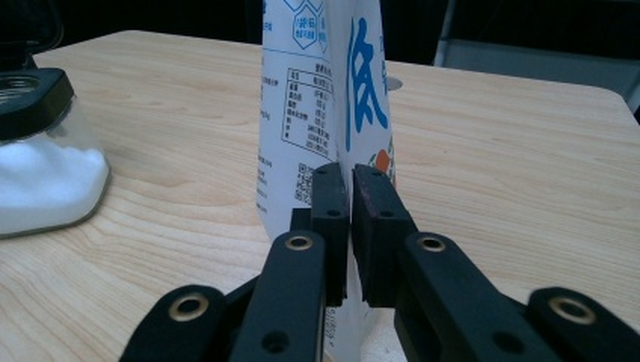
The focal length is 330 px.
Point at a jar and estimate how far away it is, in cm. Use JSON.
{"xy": [55, 166], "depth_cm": 21.0}
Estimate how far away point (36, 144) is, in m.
0.207
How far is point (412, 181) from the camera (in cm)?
24.3
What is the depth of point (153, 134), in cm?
30.9
